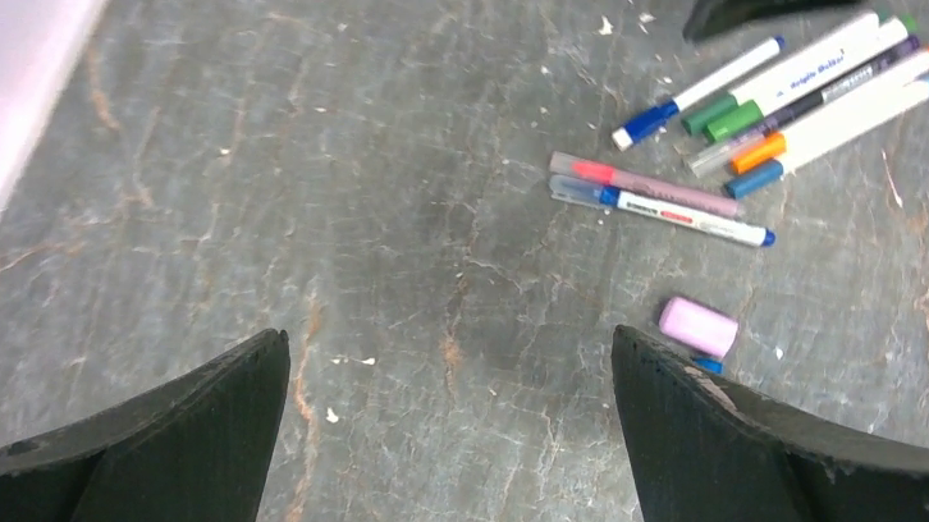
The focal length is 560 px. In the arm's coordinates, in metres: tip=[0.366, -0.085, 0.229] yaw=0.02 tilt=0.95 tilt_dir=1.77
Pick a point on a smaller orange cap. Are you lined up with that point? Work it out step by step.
Smaller orange cap: at (750, 159)
Where the gripper would land if lowered vertically: (530, 313)
Offset right in the image: about 0.131 m
Offset up in the image: about 0.091 m
Image right, in the arm's axes = (cos(yaw), sin(yaw)) = (cos(0.02), sin(0.02)) = (1.000, 0.020)
Image up, in the arm's axes = (-sin(yaw), cos(yaw)) = (-0.020, 1.000)
Move = offset right * image right + offset up * image up = 0.131 * (1.000, 0.020) + 0.091 * (-0.020, 1.000) = (0.129, 0.094) m
New position = tip + move = (0.366, -0.085) + (0.129, 0.094) = (0.495, 0.009) m
Distance to move = sqrt(0.129^2 + 0.094^2) = 0.160 m
Lined up (within 0.02 m)? 0.160 >= 0.02, so no
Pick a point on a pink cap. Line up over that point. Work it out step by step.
Pink cap: at (689, 323)
Where the gripper would land if lowered vertically: (530, 313)
Offset right in the image: about 0.093 m
Offset up in the image: about -0.005 m
Image right, in the arm's axes = (cos(yaw), sin(yaw)) = (cos(0.02), sin(0.02)) = (1.000, 0.020)
Image up, in the arm's axes = (-sin(yaw), cos(yaw)) = (-0.020, 1.000)
Move = offset right * image right + offset up * image up = 0.093 * (1.000, 0.020) + (-0.005) * (-0.020, 1.000) = (0.093, -0.003) m
New position = tip + move = (0.366, -0.085) + (0.093, -0.003) = (0.459, -0.088) m
Distance to move = sqrt(0.093^2 + (-0.003)^2) = 0.093 m
Lined up before moving (within 0.02 m)? 0.093 >= 0.02, so no
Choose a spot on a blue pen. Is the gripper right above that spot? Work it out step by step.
Blue pen: at (644, 124)
Where the gripper would land if lowered vertically: (530, 313)
Offset right in the image: about 0.071 m
Offset up in the image: about 0.115 m
Image right, in the arm's axes = (cos(yaw), sin(yaw)) = (cos(0.02), sin(0.02)) = (1.000, 0.020)
Image up, in the arm's axes = (-sin(yaw), cos(yaw)) = (-0.020, 1.000)
Move = offset right * image right + offset up * image up = 0.071 * (1.000, 0.020) + 0.115 * (-0.020, 1.000) = (0.069, 0.116) m
New position = tip + move = (0.366, -0.085) + (0.069, 0.116) = (0.435, 0.031) m
Distance to move = sqrt(0.069^2 + 0.116^2) = 0.135 m
Lined up (within 0.02 m)? 0.135 >= 0.02, so no
